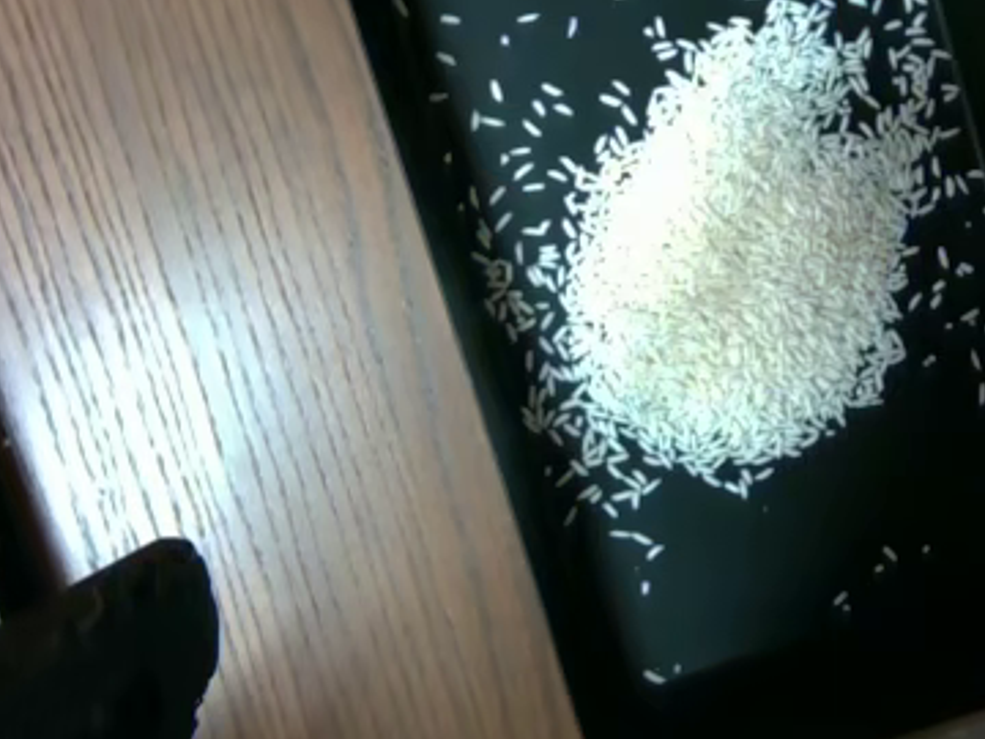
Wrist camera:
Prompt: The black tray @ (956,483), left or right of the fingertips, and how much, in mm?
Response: right by 109 mm

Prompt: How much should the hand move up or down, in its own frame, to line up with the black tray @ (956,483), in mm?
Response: down by 119 mm

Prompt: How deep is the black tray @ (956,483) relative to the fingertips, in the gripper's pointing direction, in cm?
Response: about 16.0 cm

